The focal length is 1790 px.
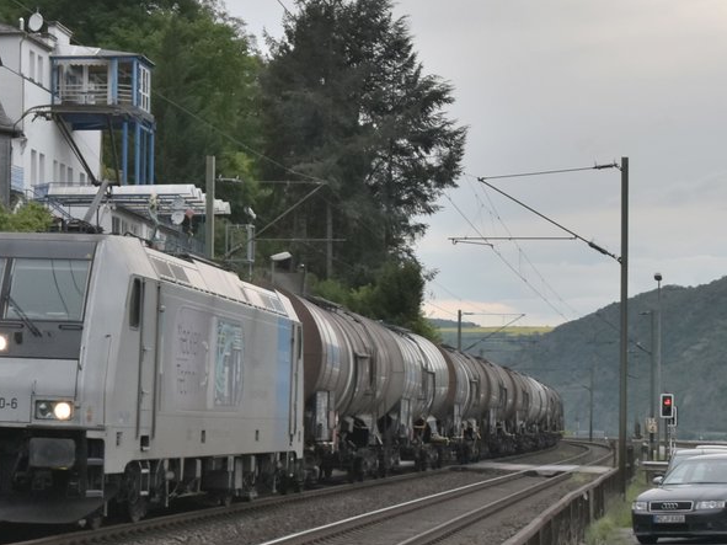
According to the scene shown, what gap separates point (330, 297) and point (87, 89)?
42.9 ft

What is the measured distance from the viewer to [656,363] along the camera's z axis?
214ft

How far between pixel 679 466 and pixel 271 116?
1925 inches

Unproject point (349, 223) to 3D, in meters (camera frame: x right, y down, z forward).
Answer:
(-0.54, -1.96, 71.80)

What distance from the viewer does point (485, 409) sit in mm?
57317

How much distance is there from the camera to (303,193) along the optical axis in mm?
73570

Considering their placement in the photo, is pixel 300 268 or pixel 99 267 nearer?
pixel 99 267

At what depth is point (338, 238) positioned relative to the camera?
7252 cm

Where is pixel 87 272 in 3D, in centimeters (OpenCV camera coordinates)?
(-296, 0, 1919)

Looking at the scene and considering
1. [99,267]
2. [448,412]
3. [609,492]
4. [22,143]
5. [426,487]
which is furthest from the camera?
[22,143]

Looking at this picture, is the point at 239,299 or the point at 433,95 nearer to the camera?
the point at 239,299

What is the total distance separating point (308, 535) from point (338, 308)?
16259 millimetres

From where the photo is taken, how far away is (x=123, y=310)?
19.2m

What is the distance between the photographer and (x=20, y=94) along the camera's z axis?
6713 centimetres

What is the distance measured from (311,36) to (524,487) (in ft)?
127

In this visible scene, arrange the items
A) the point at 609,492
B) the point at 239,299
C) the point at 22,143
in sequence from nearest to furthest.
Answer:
1. the point at 239,299
2. the point at 609,492
3. the point at 22,143

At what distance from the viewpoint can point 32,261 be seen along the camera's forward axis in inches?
761

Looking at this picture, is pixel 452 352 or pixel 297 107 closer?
pixel 452 352

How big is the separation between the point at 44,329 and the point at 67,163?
177ft

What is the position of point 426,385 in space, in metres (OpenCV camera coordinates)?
(1.59, 2.87, 45.47)

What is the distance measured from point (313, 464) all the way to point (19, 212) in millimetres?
16323

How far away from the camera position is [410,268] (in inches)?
2900

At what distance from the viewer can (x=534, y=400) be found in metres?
73.6
